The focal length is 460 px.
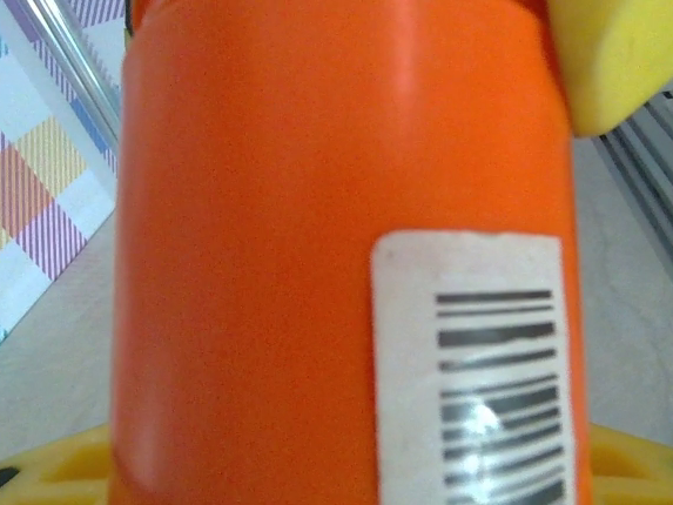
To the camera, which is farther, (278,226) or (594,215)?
(594,215)

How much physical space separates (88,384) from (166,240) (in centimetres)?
48.6

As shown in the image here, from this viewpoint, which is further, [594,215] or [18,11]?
[18,11]

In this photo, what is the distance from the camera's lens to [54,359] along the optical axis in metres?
0.50

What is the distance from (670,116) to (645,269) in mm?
280

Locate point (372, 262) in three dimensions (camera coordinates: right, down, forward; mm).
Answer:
(4, 1, 46)

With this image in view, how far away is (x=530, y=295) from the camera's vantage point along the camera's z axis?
0.163 feet

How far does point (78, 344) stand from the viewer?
0.51 meters

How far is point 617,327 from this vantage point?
0.36 metres

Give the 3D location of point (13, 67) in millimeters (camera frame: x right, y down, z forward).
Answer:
(-436, -250, 617)

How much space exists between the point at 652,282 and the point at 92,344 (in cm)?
55.1

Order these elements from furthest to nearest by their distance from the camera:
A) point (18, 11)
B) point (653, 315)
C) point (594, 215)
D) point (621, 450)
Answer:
point (18, 11) > point (594, 215) > point (653, 315) > point (621, 450)

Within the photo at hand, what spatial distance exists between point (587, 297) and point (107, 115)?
2.357 ft

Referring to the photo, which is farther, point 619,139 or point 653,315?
point 619,139

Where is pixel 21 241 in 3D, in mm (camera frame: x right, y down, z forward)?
(-407, -14, 596)

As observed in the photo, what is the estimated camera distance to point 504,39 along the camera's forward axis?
1.94 inches

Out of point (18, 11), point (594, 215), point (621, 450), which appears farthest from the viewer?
point (18, 11)

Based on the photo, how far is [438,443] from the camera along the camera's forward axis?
46 mm

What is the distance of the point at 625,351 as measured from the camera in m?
0.34

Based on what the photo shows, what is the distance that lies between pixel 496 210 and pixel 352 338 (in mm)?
20

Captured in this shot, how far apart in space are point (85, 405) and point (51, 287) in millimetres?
252

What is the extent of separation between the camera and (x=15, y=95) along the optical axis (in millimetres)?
614

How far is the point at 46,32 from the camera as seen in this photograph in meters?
0.66
